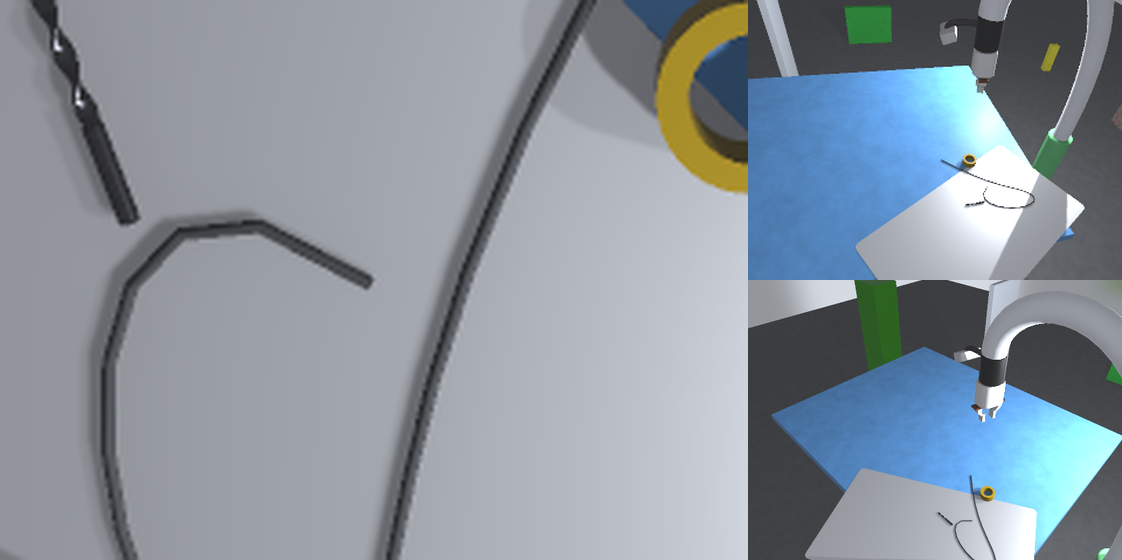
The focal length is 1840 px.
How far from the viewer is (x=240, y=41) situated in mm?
464

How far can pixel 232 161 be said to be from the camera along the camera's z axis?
0.476m

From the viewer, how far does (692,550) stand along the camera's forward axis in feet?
1.637

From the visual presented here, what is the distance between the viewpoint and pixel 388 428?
0.497 meters
